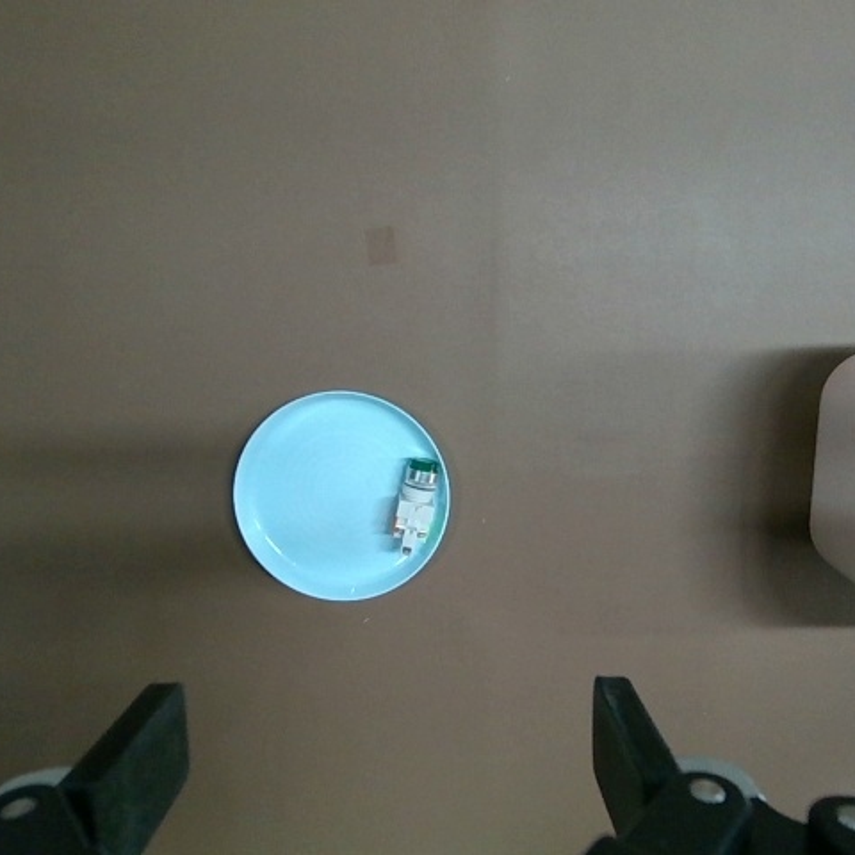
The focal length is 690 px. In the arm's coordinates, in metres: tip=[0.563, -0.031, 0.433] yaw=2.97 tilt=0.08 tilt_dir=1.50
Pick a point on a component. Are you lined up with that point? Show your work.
Component: at (417, 506)
Spot straight below the gripper: (421, 426)
Error right in the picture ≈ -0.005 m
Error up in the picture ≈ -0.064 m
Picture right, in the arm's axes = (cos(yaw), sin(yaw)) = (cos(2.97), sin(2.97)) = (-0.985, 0.171)
Picture up, in the arm's axes = (-sin(yaw), cos(yaw)) = (-0.171, -0.985)
Move = error right * picture right + error up * picture up = -0.005 * (-0.985, 0.171) + (-0.064) * (-0.171, -0.985) = (0.016, 0.062) m
New position = tip + move = (0.563, -0.031) + (0.016, 0.062) = (0.579, 0.031) m
Length of the move = sqrt(0.016^2 + 0.062^2) = 0.064 m
Lined up (within 0.02 m)? 0.064 >= 0.02, so no
